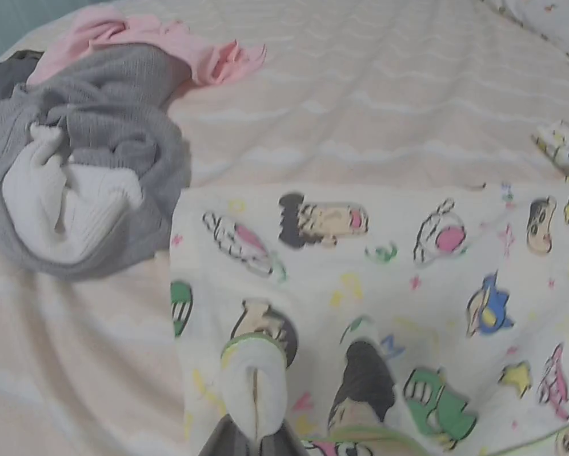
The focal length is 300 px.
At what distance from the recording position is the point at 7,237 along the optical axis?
147 millimetres

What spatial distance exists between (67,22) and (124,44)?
88.6 cm

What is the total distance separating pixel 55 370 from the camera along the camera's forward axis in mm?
135

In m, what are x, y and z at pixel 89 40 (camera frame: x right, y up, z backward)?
(-0.219, 0.227, -0.274)

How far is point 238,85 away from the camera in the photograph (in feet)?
1.067

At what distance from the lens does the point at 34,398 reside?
0.128 metres

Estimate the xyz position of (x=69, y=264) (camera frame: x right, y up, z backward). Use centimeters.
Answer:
(-13.2, -2.0, -15.5)

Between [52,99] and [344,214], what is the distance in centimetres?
28.5

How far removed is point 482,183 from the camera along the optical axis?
9.06 inches

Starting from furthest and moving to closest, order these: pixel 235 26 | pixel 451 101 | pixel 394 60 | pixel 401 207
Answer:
1. pixel 235 26
2. pixel 394 60
3. pixel 451 101
4. pixel 401 207

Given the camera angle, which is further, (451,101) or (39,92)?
(451,101)

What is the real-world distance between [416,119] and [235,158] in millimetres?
184

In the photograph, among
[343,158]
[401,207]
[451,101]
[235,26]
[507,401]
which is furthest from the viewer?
[235,26]

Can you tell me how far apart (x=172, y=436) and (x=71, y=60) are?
379 millimetres

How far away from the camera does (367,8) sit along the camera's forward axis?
0.534m

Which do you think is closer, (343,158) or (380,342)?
(380,342)

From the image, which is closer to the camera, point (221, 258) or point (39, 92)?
point (221, 258)

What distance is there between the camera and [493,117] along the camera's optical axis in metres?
0.300

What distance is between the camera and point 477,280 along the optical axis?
0.173 meters

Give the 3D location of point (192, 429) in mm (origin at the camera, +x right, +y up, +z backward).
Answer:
(-44, -99, -121)

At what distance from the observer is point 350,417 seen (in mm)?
123

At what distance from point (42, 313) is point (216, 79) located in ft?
1.007

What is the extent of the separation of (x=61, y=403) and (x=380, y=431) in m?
0.173
